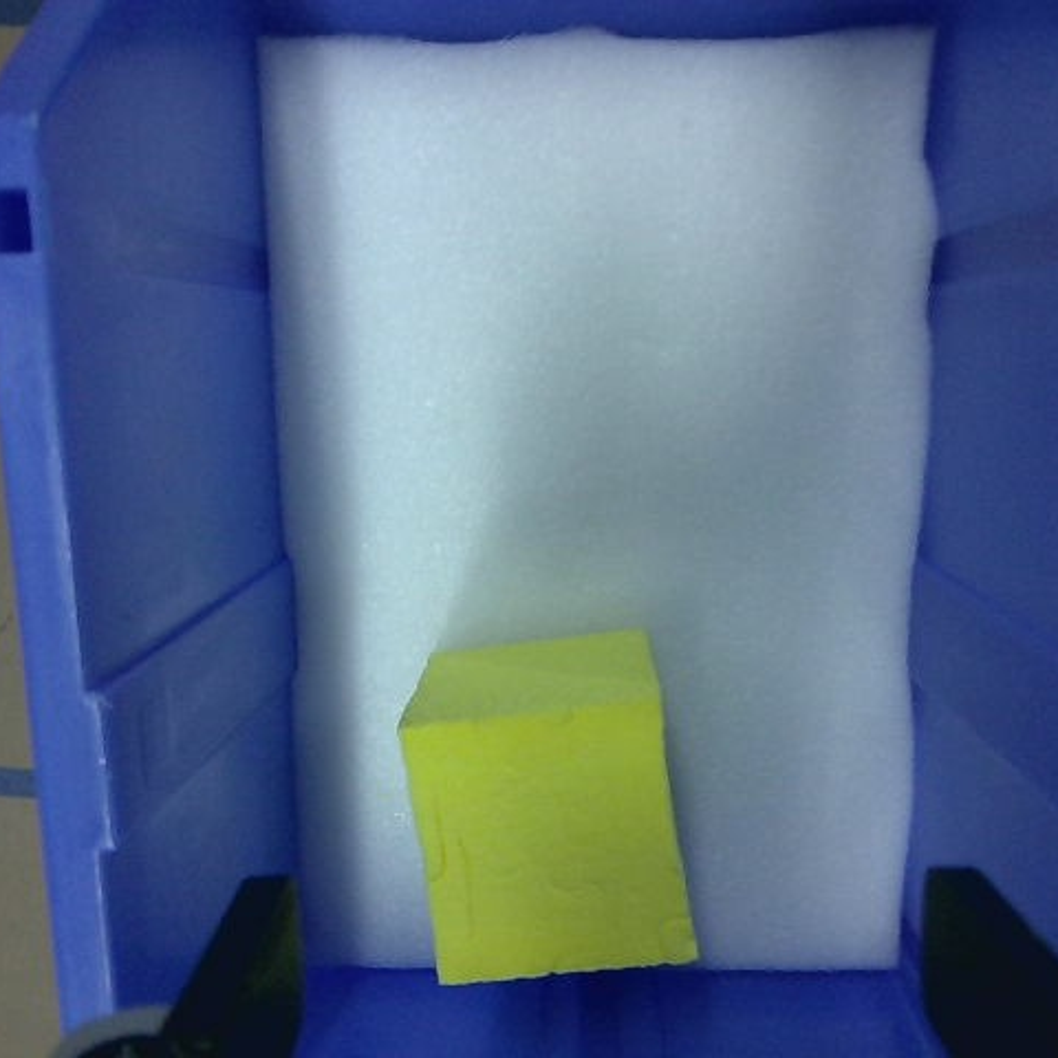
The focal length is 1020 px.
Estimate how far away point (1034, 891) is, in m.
0.21
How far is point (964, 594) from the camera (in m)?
0.24
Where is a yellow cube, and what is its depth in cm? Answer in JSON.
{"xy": [547, 805], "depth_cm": 22.4}
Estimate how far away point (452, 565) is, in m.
0.28
